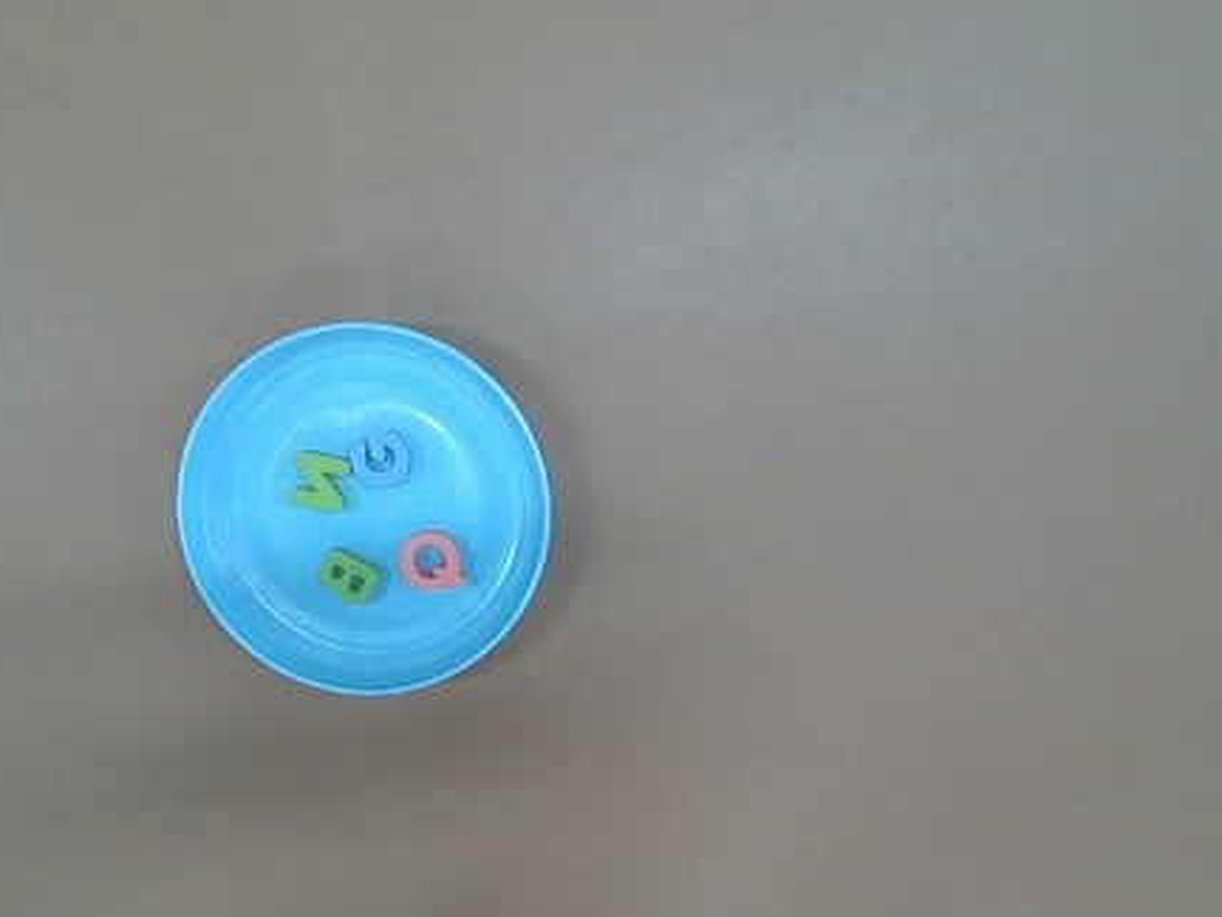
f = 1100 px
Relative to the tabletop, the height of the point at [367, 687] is 2.3 cm.
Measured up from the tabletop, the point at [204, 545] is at 2.2 cm.
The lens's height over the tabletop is 59.5 cm.
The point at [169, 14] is 0.0 cm above the tabletop.
